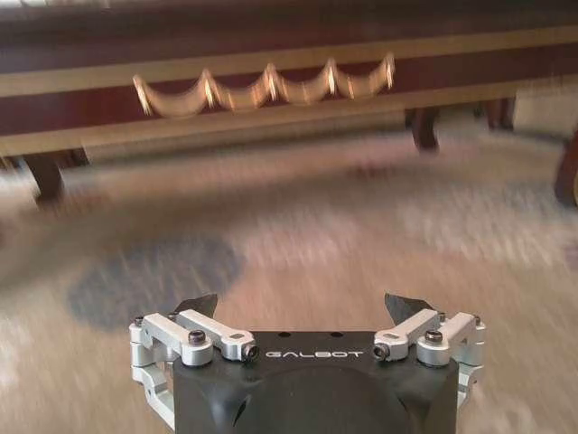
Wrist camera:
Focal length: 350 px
Comparing how far the point at (479, 43) and the point at (243, 19) are from the camera, the nearer is the point at (243, 19).
Comparing how far the point at (170, 26) and the point at (567, 53) are from the camera, the nearer is the point at (170, 26).
The point at (65, 107) appears at a camera distance of 557mm.
The camera is separated from the point at (218, 94) by 585mm.
